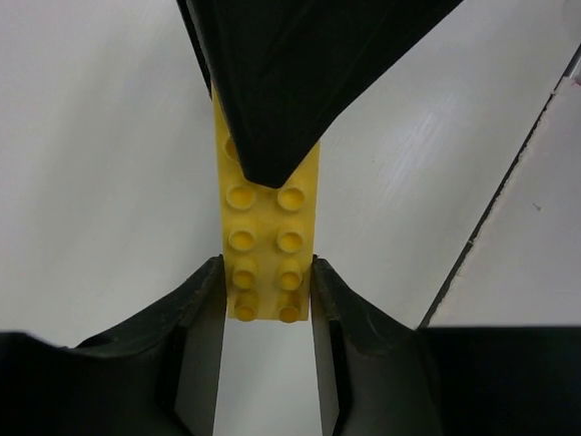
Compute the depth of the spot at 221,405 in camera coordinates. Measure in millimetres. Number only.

383

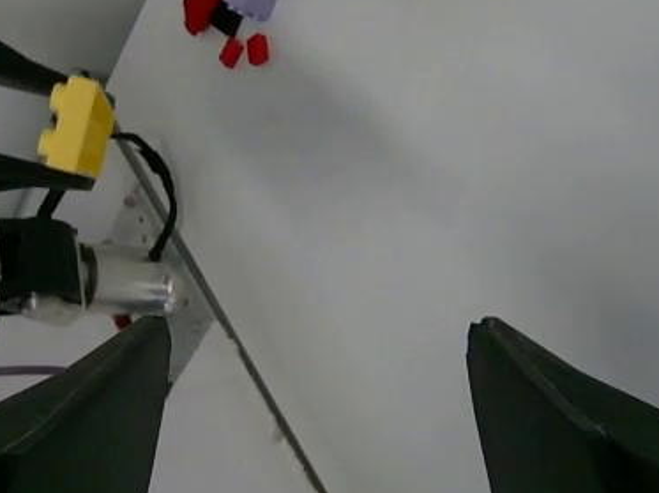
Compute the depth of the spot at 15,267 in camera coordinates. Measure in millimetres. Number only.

556

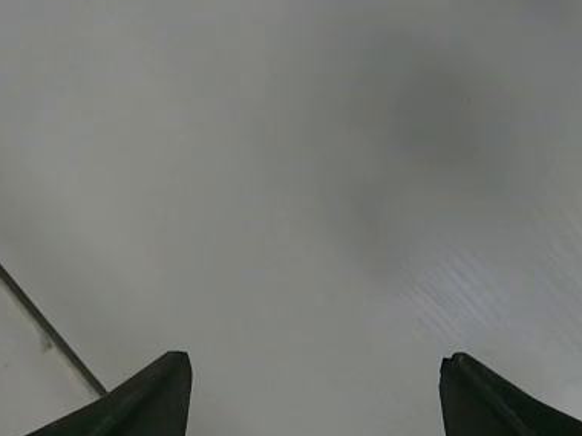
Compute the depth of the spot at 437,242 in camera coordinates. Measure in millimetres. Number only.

282

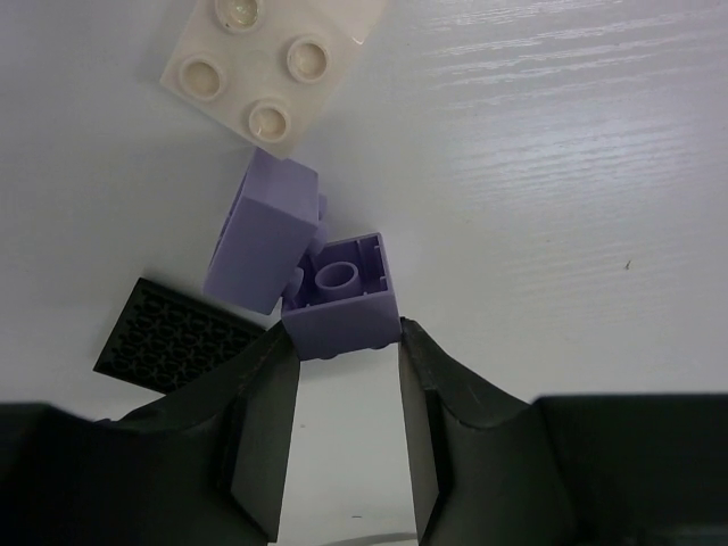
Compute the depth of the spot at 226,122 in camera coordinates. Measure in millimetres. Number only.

102

